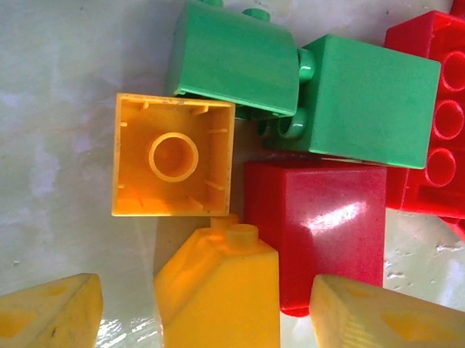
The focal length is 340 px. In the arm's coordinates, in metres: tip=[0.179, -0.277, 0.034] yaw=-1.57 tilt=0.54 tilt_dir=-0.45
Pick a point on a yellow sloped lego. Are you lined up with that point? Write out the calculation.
Yellow sloped lego: pixel (219, 303)
Where the gripper would land: (205, 269)
Offset right in the picture ≈ -0.001 m
Offset up in the picture ≈ -0.003 m
Picture right, in the arm's axes = (cos(yaw), sin(yaw)) = (cos(-1.57), sin(-1.57)) = (0.001, -1.000)
Picture up, in the arm's axes = (-sin(yaw), cos(yaw)) = (1.000, 0.001)
Move = offset right × picture right + offset up × picture up = -0.001 × (0.001, -1.000) + (-0.003) × (1.000, 0.001) = (-0.003, 0.001) m
New position = tip + move = (0.179, -0.277) + (-0.003, 0.001) = (0.176, -0.276) m
Distance to move = √((-0.003)² + 0.001²) = 0.003 m
Lined up (within 0.02 m)? 0.003 < 0.02, so yes
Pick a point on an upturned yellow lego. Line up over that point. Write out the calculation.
Upturned yellow lego: pixel (174, 156)
Where the gripper would land: (205, 269)
Offset right in the picture ≈ -0.007 m
Offset up in the picture ≈ 0.031 m
Picture right, in the arm's axes = (cos(yaw), sin(yaw)) = (cos(-1.57), sin(-1.57)) = (0.001, -1.000)
Picture up, in the arm's axes = (-sin(yaw), cos(yaw)) = (1.000, 0.001)
Move = offset right × picture right + offset up × picture up = -0.007 × (0.001, -1.000) + 0.031 × (1.000, 0.001) = (0.031, 0.007) m
New position = tip + move = (0.179, -0.277) + (0.031, 0.007) = (0.210, -0.270) m
Distance to move = √(0.031² + 0.007²) = 0.032 m
Lined up before moving (within 0.02 m)? 0.032 ≥ 0.02, so no
